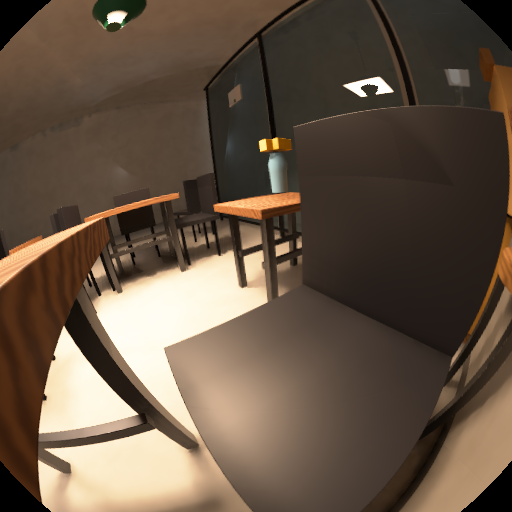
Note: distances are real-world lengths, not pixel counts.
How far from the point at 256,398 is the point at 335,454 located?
15.1 centimetres

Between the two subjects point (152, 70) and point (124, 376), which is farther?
point (152, 70)

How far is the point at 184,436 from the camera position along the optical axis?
388 mm

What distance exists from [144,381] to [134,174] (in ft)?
17.265

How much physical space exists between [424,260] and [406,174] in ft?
0.488

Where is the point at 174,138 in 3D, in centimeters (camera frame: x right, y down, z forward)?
(-229.3, -330.5, 454.8)

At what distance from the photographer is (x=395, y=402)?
18.9 cm

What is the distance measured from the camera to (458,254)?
195mm

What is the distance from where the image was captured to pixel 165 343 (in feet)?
3.102

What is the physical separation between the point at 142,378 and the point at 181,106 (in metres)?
6.309

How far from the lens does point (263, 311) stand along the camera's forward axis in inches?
18.37

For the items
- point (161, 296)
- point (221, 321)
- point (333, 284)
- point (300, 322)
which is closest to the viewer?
point (300, 322)

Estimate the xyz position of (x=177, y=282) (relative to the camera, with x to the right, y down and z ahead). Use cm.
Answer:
(-68.7, 23.2, 162.5)

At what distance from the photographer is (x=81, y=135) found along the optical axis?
118.45 inches

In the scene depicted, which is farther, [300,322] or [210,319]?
[210,319]

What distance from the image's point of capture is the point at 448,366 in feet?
0.650

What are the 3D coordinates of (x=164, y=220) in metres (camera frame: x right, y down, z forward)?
(-1.041, -0.404, 2.059)

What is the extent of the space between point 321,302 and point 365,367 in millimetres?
216

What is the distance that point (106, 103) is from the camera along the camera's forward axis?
2856mm

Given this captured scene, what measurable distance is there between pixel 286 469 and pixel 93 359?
340 mm

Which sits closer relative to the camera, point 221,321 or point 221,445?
point 221,445

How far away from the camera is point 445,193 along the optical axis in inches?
7.54

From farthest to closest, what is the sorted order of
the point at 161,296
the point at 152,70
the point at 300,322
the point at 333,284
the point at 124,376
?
the point at 152,70 → the point at 161,296 → the point at 333,284 → the point at 300,322 → the point at 124,376
